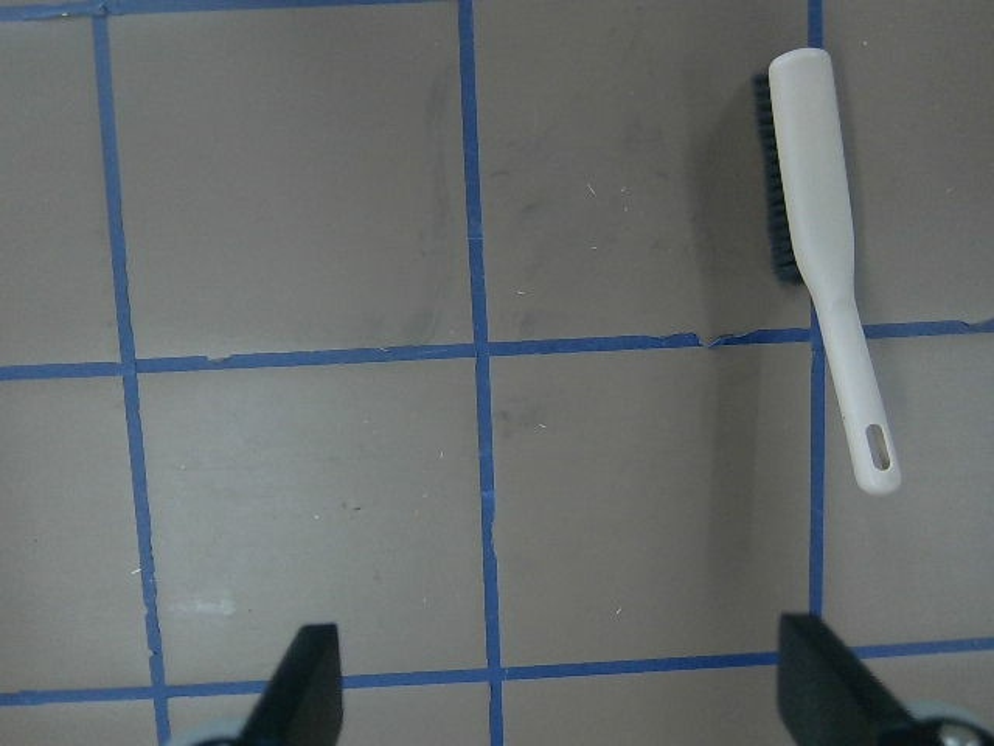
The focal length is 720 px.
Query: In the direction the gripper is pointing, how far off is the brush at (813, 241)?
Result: about 12.0 inches
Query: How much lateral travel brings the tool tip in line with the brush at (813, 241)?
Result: 7.1 inches right
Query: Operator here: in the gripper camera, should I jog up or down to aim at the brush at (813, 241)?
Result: up
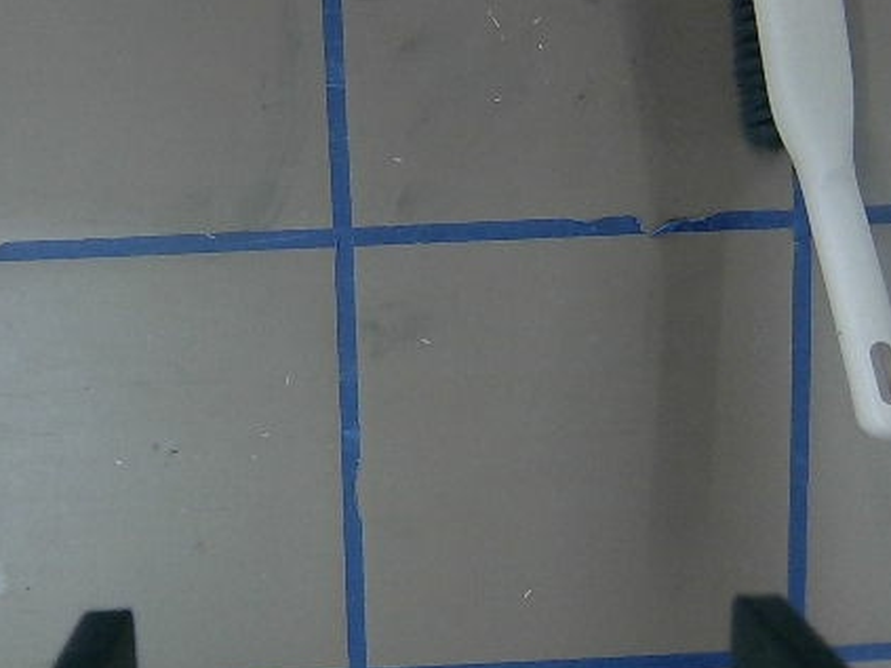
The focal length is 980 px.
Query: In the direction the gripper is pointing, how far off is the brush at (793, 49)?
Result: about 11.9 inches
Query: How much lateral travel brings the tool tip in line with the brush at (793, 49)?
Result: 7.3 inches right
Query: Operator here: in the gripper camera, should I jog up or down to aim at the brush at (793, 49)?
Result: up
